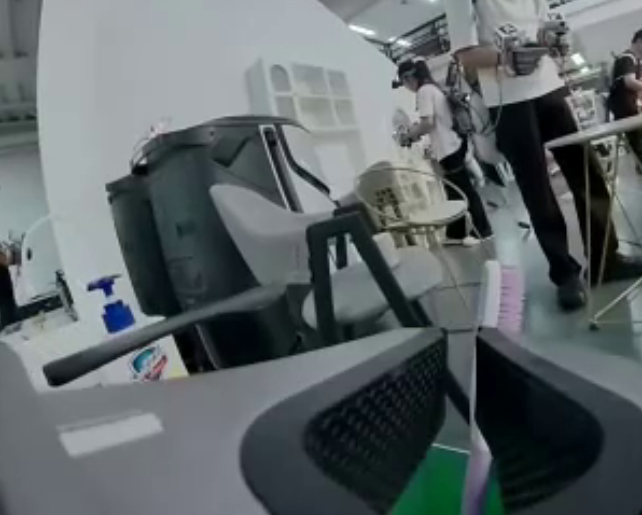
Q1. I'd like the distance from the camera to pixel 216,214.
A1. 3.9 feet

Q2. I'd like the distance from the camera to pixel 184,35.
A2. 7.6 feet

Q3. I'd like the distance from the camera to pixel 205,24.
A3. 7.9 feet

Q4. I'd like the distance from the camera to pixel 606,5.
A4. 8.5 feet

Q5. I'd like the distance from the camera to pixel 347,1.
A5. 21.0 feet

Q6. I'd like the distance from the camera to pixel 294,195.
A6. 4.5 feet

